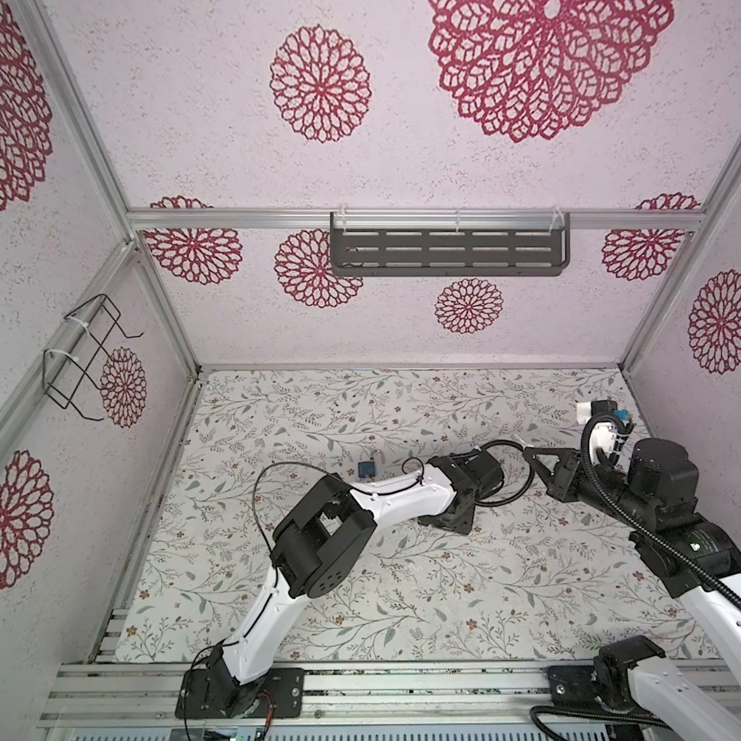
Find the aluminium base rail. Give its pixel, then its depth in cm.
(405, 696), 76.7 cm
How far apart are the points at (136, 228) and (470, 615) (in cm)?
101.0
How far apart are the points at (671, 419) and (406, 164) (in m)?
0.849
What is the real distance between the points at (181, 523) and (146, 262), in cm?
56.9
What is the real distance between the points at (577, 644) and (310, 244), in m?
0.950
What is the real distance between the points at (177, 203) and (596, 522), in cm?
108.0
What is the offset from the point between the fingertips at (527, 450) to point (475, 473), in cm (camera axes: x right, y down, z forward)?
-6.9, 4.4, 5.9
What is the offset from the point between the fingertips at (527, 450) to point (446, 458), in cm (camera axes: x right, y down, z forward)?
-12.2, 1.4, 2.1
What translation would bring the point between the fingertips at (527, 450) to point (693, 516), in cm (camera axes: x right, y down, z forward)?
14.7, 6.4, -16.5
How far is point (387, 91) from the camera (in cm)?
78.8
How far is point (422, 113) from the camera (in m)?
0.812
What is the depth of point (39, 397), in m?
0.694
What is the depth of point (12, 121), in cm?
67.9
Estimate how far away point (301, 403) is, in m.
1.163
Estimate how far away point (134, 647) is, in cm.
80.0
